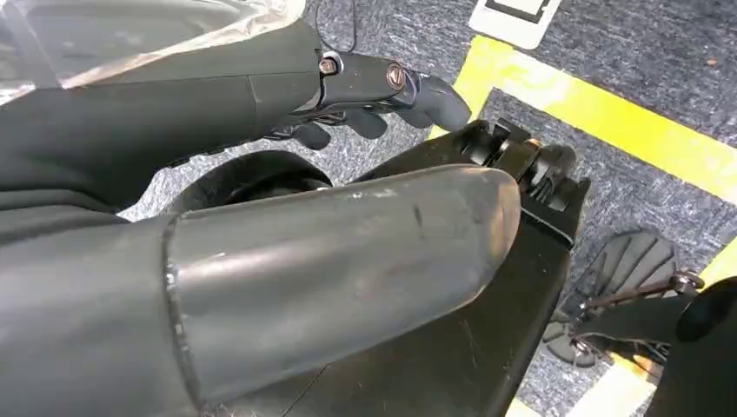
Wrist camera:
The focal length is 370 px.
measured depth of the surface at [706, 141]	50.5 centimetres.
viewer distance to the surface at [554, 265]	15.6 centimetres.
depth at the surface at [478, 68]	61.7 centimetres.
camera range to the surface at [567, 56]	56.2 centimetres.
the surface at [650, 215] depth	53.9 centimetres.
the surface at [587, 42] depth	55.0 centimetres.
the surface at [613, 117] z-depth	54.6 centimetres.
